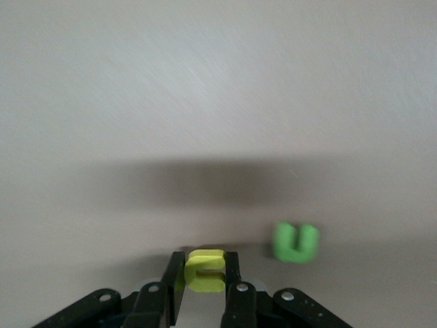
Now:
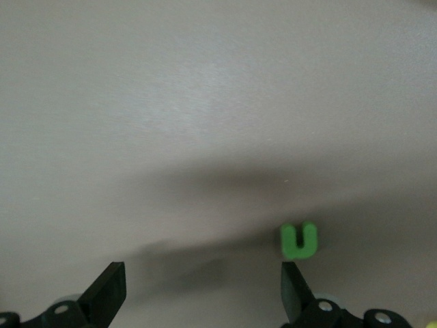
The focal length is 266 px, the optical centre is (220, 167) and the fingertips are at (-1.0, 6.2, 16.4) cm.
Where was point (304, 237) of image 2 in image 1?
[302, 239]
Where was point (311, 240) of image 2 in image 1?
[309, 243]
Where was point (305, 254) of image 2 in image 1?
[302, 259]
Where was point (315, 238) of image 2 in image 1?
[314, 242]
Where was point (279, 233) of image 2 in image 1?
[275, 231]
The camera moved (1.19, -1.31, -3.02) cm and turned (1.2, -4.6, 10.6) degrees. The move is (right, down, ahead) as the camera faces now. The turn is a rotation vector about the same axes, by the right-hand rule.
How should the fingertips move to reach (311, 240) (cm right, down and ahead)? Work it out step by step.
Same point in image 1: (309, 243)
Lens distortion: small
Corrected for the turn = (309, 243) rotated by (-1.2, 4.6, -10.6) degrees = (348, 231)
Disparity in x = 348 − 311 = 37 px
Pixels from centre = 348 − 220 = 128 px
Depth = (focal length × move right − pixels from centre × move ahead) ÷ disparity = (266 × 1.19 − 128 × (-3.02)) ÷ 37 = (316.54 − (-386.56)) ÷ 37 = 703.1 ÷ 37 = 19.0 cm
Right of the camera = (x − centre x) × depth ÷ focal length = (311 − 220) × 19.0 ÷ 266 = 6.5 cm
Down from the camera = (y − centre y) × depth ÷ focal length = (240 − 167) × 19.0 ÷ 266 = 5.2 cm
From the fingertips = (right, down, depth) − fingertips = (6.5, 5.2, 19.0) − (-1.0, 6.2, 16.4) = (7.5, -1.0, 2.6) cm
Between the fingers? no
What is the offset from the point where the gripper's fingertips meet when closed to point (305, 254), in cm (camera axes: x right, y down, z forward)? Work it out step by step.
Same point in image 1: (302, 259)
Lens distortion: small
Corrected for the turn = (302, 259) rotated by (-1.2, 4.6, -10.6) degrees = (343, 249)
Disparity in x = 343 − 305 = 38 px
Pixels from centre = 343 − 220 = 123 px
Depth = (focal length × move right − pixels from centre × move ahead) ÷ disparity = (266 × 1.19 − 123 × (-3.02)) ÷ 38 = (316.54 − (-371.46)) ÷ 38 = 688 ÷ 38 = 18.1 cm
Right of the camera = (x − centre x) × depth ÷ focal length = (305 − 220) × 18.1 ÷ 266 = 5.8 cm
Down from the camera = (y − centre y) × depth ÷ focal length = (254 − 167) × 18.1 ÷ 266 = 5.9 cm
From the fingertips = (right, down, depth) − fingertips = (5.8, 5.9, 18.1) − (-1.0, 6.2, 16.4) = (6.8, -0.3, 1.7) cm
Between the fingers? no
